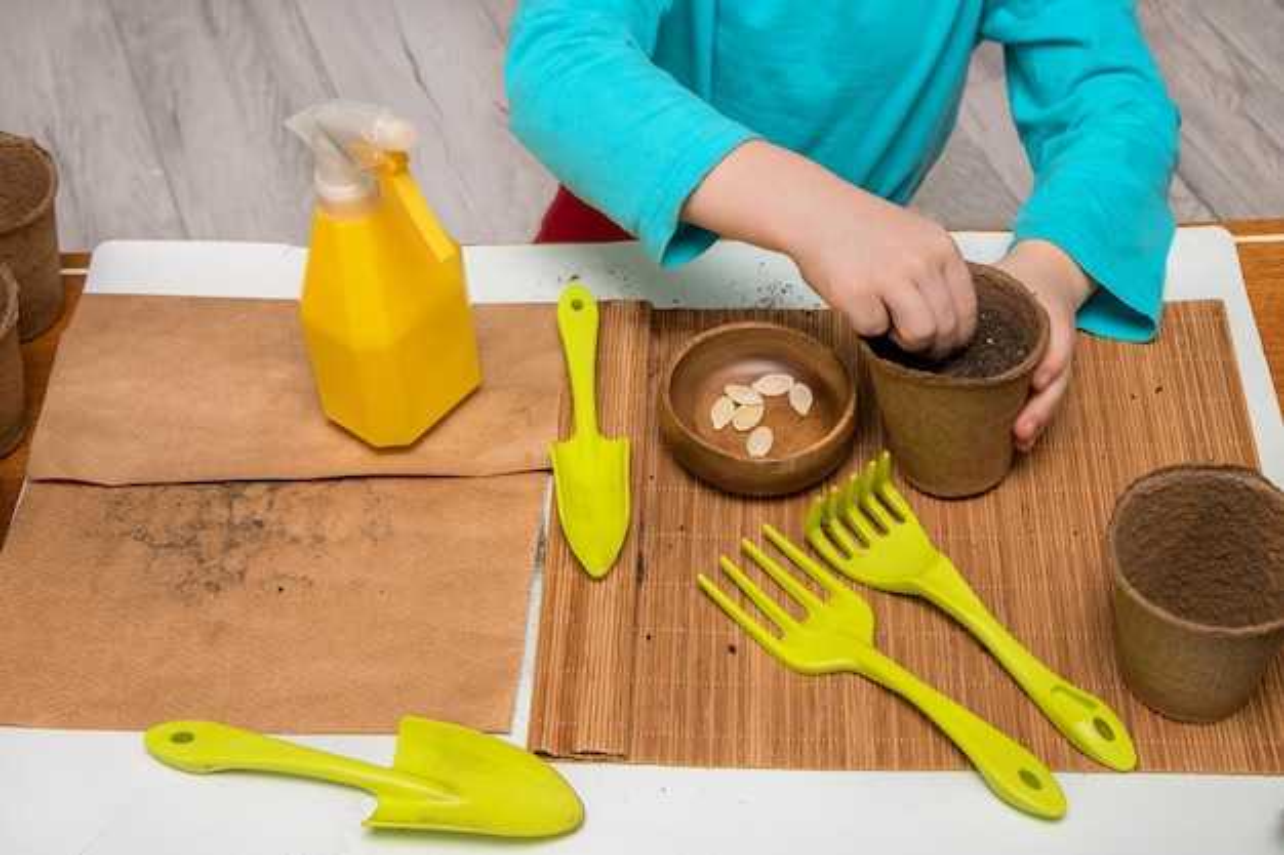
Check whether the width of the small green trowel near (411, 782) is under 0.08 m. Yes or no?
yes
Teleop here, how wide is the wooden bowl near (784, 421) so I can set the jaws? Roughly is fine.
~0.11 m
teleop here, will the yellow spray bottle near (380, 281) fit between the pads at 0.05 m open? Yes or no?
no
